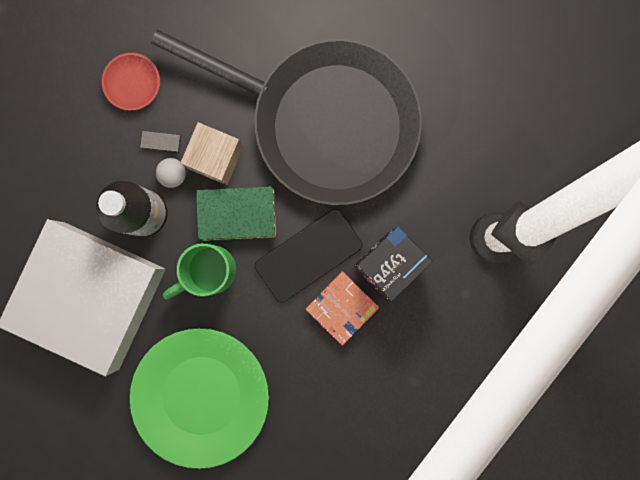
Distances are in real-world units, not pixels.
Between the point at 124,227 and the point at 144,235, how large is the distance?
107 millimetres

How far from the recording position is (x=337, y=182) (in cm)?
108.2

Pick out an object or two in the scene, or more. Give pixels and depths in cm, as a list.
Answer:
- bowl (130, 81): 108.7 cm
- box (342, 308): 105.1 cm

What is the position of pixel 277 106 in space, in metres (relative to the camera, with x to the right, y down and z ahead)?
(-0.063, -0.199, 1.083)

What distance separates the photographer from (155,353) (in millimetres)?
1056

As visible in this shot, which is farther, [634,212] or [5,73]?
[5,73]

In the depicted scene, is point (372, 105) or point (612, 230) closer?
point (612, 230)

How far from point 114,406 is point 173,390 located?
0.298ft

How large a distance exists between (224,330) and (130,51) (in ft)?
1.45

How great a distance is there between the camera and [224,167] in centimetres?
102.4

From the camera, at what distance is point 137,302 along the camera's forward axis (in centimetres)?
100.8

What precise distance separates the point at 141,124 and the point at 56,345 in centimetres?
34.3

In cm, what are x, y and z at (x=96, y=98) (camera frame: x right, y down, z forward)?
(-33.5, -21.2, 109.0)

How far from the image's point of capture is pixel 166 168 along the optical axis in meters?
1.04

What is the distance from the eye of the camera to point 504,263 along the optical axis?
108.1 centimetres

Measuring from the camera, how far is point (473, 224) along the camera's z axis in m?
1.08

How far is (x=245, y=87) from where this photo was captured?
104.7 cm
